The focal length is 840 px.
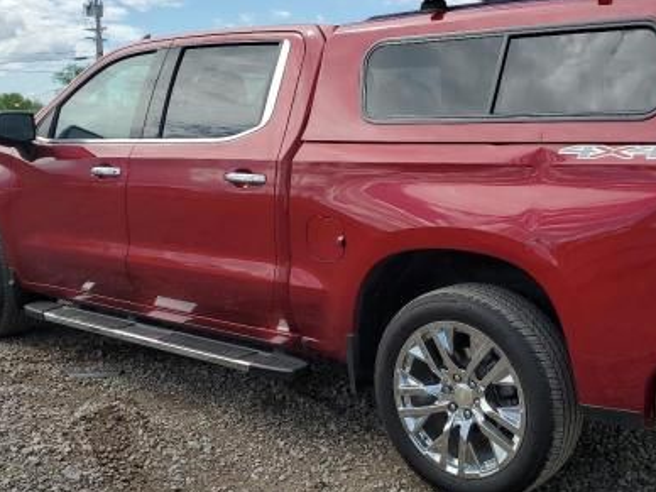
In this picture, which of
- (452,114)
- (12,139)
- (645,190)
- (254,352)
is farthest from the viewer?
(12,139)

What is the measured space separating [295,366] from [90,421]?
1.15 m

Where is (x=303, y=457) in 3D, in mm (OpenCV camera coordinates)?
(-104, 922, 3709)

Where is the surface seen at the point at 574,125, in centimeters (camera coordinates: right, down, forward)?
(84, -41, 283)

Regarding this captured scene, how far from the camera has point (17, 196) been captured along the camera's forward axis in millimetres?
5099

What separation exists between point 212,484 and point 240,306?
84cm

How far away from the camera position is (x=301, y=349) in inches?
150

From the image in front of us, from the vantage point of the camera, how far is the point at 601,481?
3346 millimetres

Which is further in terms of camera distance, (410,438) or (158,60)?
(158,60)

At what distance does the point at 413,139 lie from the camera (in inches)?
129

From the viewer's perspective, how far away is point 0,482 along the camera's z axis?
3.49m

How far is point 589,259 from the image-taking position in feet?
9.02

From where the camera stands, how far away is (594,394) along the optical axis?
2838mm

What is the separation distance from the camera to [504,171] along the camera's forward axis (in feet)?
9.73

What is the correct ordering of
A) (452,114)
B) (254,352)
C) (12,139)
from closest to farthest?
(452,114), (254,352), (12,139)

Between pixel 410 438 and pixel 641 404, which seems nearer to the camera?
pixel 641 404

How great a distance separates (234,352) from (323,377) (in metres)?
0.97

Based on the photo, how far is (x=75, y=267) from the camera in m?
4.81

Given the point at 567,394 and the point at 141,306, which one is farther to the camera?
the point at 141,306

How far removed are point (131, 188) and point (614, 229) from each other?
101 inches

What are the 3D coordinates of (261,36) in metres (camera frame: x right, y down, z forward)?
(-0.31, -0.99, 4.03)

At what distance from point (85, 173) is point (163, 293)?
32.5 inches

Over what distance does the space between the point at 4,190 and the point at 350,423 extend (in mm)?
2600
